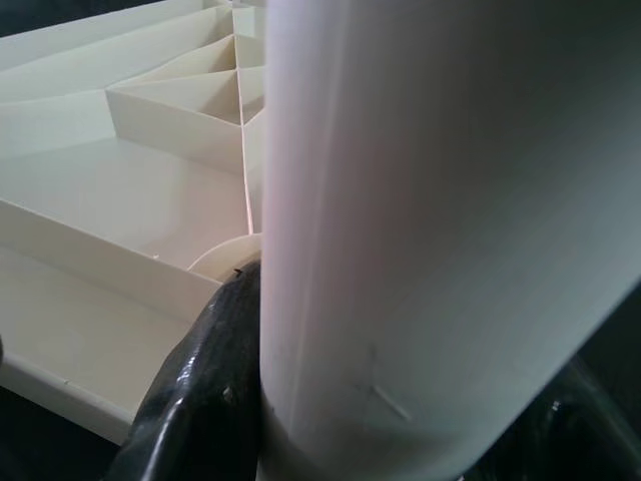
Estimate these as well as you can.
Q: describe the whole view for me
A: A large, smooth white rounded object fills much of the middle and right, very close to the camera. Behind it on the left is a cream piece split into compartments by thin walls, some of them triangular. Shiny black parts, probably the gripper's fingers, show at the bottom, and the background is dark.
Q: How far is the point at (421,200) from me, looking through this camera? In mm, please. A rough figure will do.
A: Approx. 50 millimetres.
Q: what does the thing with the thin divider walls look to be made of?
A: It looks like molded plastic.
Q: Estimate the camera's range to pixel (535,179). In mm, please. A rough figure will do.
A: Approx. 47 millimetres.
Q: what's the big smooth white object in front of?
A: the cream piece with dividers
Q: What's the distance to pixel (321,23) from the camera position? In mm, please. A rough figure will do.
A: Approx. 46 millimetres.
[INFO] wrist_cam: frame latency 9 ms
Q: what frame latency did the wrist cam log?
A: The wrist cam logged a frame latency of 9 ms.
